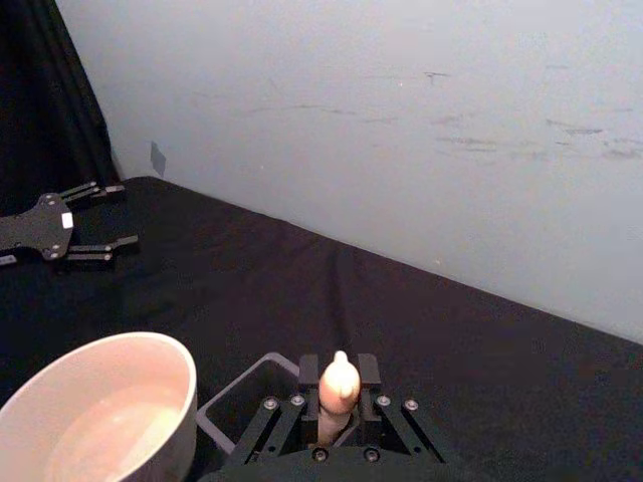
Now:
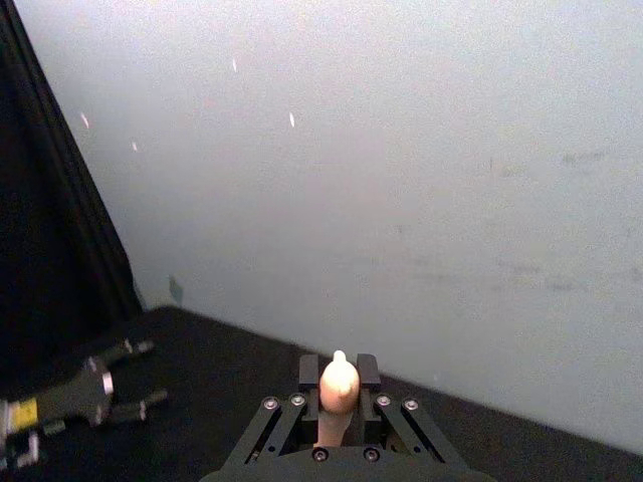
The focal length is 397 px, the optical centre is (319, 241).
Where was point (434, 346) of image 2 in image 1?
[445, 225]
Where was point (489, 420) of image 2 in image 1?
[494, 305]
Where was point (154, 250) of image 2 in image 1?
[135, 109]
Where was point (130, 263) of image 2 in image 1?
[107, 126]
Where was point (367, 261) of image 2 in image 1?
[385, 120]
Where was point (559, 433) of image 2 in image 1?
[568, 322]
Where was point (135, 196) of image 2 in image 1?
[114, 38]
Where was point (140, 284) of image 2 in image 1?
[118, 151]
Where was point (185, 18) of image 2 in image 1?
out of view
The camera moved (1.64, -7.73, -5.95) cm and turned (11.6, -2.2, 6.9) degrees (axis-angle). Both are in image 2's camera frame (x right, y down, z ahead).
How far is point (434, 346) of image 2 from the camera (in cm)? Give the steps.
Match in image 1: (445, 225)
Lens distortion: small
With the camera's turn undone = (445, 225) rotated by (-11.6, 2.2, -6.9) degrees = (465, 290)
Disparity in y = 290 − 346 = -56 px
Pixels from centre = 290 − 241 = 49 px
Depth = (focal length × move down − pixels from centre × move ahead) ÷ disparity = (397 × (-7.73) − 49 × (-5.95)) ÷ (-56) = (-3068.81 − (-291.55)) ÷ (-56) = -2777.26 ÷ (-56) = 49.6 cm
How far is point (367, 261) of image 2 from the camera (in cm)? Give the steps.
Match in image 1: (385, 120)
Lens distortion: small
With the camera's turn undone = (385, 120) rotated by (-11.6, 2.2, -6.9) degrees = (388, 196)
Disparity in y = 196 − 261 = -65 px
Pixels from centre = 196 − 241 = -45 px
Depth = (focal length × move down − pixels from centre × move ahead) ÷ disparity = (397 × (-7.73) − (-45) × (-5.95)) ÷ (-65) = (-3068.81 − 267.75) ÷ (-65) = -3336.56 ÷ (-65) = 51.3 cm
